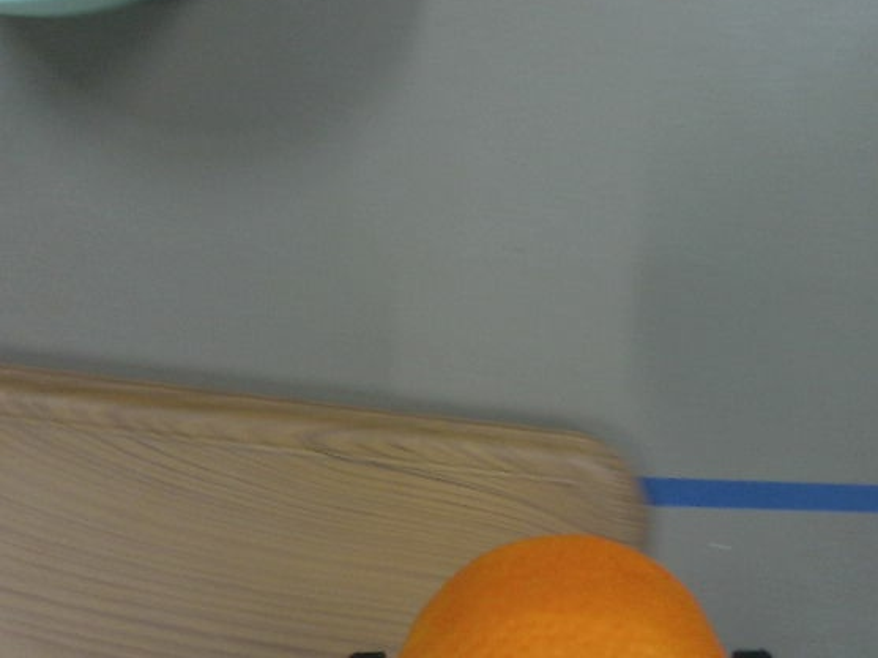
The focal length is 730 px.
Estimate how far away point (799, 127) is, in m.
0.26
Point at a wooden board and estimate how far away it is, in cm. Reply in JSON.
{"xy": [180, 523], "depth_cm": 22.9}
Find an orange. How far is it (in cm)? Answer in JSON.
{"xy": [561, 595], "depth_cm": 13.6}
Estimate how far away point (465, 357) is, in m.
0.25
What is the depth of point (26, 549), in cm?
22.3
